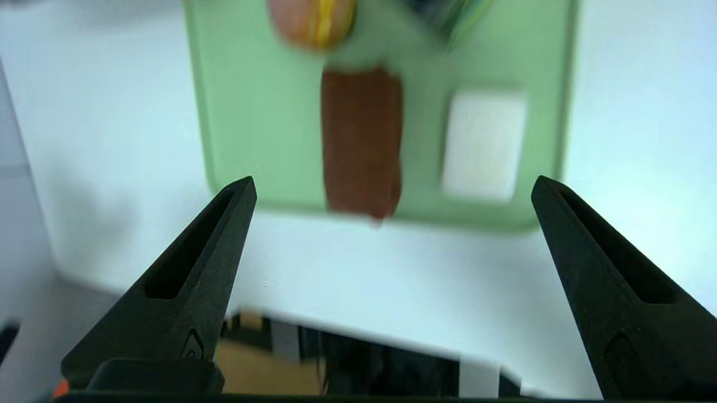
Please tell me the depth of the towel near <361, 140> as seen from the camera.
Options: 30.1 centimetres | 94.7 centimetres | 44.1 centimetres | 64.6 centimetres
30.1 centimetres

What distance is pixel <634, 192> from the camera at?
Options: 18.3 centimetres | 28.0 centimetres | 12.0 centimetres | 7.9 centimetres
28.0 centimetres

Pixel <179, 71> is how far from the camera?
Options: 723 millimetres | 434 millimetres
434 millimetres

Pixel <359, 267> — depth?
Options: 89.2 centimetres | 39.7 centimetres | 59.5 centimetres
39.7 centimetres

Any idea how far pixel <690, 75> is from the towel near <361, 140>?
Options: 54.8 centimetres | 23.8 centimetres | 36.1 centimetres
23.8 centimetres

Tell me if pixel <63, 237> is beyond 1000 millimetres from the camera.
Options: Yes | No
No

